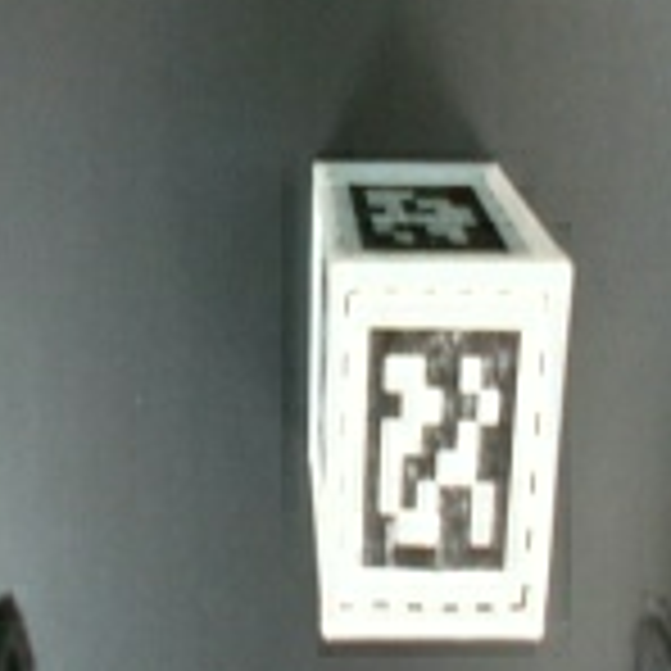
### Please report the distance between the lens and pixel (115, 668).
Options: 3.4 inches | 5.3 inches | 12.4 inches | 8.1 inches
5.3 inches

### Please report the distance between the lens and pixel (97, 260).
Options: 8.2 inches | 4.7 inches
4.7 inches

### Please report the distance between the lens and pixel (188, 568).
Options: 3.3 inches | 5.2 inches
5.2 inches

### Please report the distance between the lens and pixel (519, 251).
Options: 8.6 inches | 2.5 inches | 3.8 inches | 5.7 inches
3.8 inches

### Please report the distance between the lens and pixel (210, 179).
Options: 4.6 inches | 2.5 inches
4.6 inches

### Please report the distance between the lens and pixel (192, 442).
Options: 5.0 inches | 2.4 inches
5.0 inches

